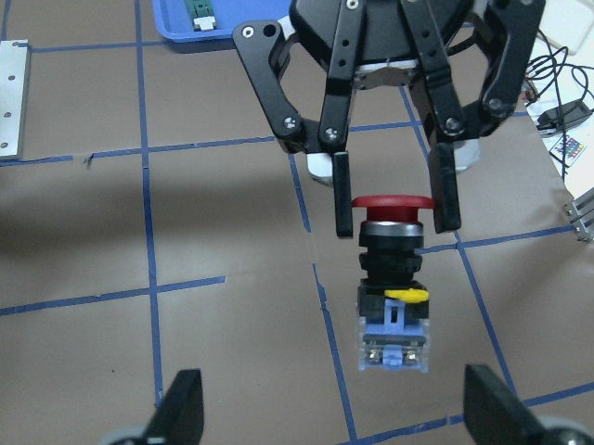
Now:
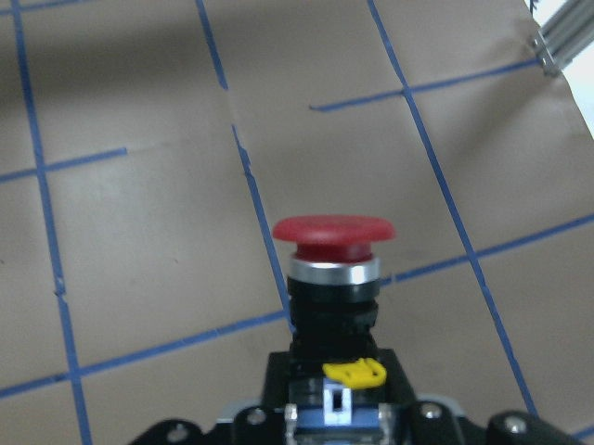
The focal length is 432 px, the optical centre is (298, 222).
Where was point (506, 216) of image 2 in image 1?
[547, 367]
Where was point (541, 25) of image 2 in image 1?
[575, 197]
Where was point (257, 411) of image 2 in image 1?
on the gripper
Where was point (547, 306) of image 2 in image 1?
out of view
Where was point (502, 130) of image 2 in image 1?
[543, 286]
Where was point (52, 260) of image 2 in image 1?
[155, 372]
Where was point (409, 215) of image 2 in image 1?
[462, 358]
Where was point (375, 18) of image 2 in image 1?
hidden
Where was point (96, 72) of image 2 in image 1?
[205, 210]
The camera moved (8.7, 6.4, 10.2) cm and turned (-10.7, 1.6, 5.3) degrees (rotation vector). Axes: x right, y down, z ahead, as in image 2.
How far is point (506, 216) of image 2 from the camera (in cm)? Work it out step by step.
Same point in image 1: (547, 367)
Lens distortion: small
Without the rotation = (547, 367) rotated by (10.7, -1.6, -5.3) degrees = (530, 259)
Shift in y = 259 − 216 = 43 px
Pixels from centre = 259 − 222 = 37 px
Depth = (focal length × move down − pixels from centre × move ahead) / shift = (432 × 6.4 − 37 × 10.2) / 43 = (2764.8 − 377.4) / 43 = 2387.4 / 43 = 55.5 cm
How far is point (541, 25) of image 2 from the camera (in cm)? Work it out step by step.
Same point in image 1: (575, 197)
Lens distortion: small
Without the rotation = (575, 197) rotated by (10.7, -1.6, -5.3) degrees = (560, 90)
Shift in y = 90 − 25 = 65 px
Pixels from centre = 90 − 222 = -132 px
Depth = (focal length × move down − pixels from centre × move ahead) / shift = (432 × 6.4 − (-132) × 10.2) / 65 = (2764.8 − (-1346.4)) / 65 = 4111.2 / 65 = 63.2 cm
